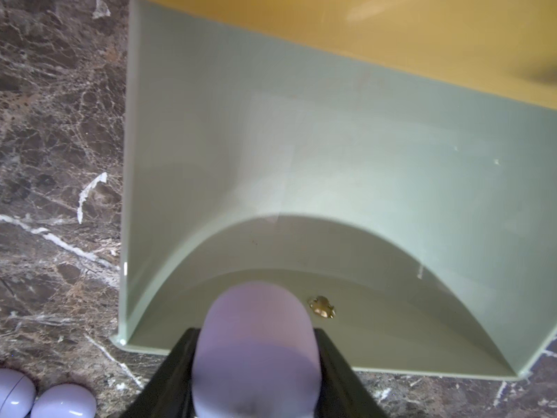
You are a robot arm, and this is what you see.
(1) How far is the point at x=114, y=186 from where the picture was taken? No need to be exact.
Solution: Around 155 millimeters.
(2) How far is the point at x=104, y=121 from where the picture was taken? No need to be exact.
Solution: Around 142 millimeters.
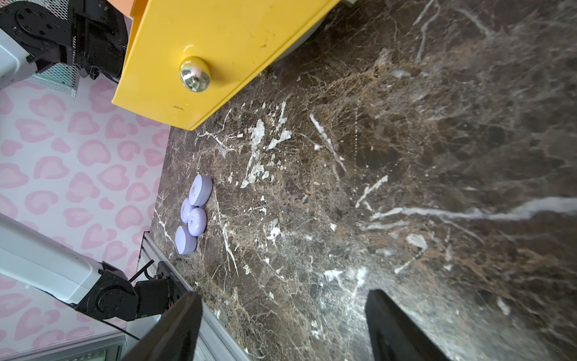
(3) How far is the point at x=204, y=29 from where the picture was taken? No need to be exact.
Solution: Around 134 millimeters.
(4) How far is the point at x=390, y=55 from where the picture was taken? No need to be exact.
Solution: Around 206 millimeters.
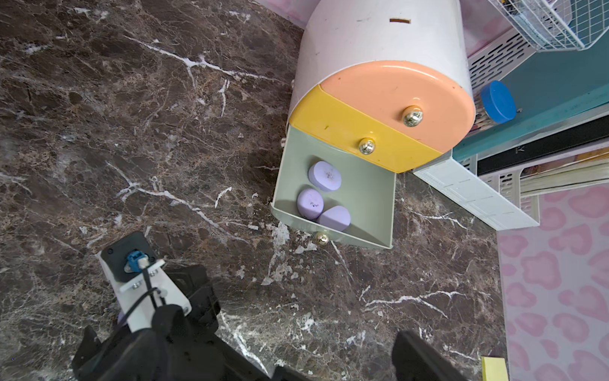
(5) How far is the point at x=293, y=163 from where the picture was taken? No need to be exact.
Solution: Around 449 millimeters.
(6) How far is the point at x=240, y=255 from where the picture was taken? No need to be exact.
Solution: Around 383 millimeters.
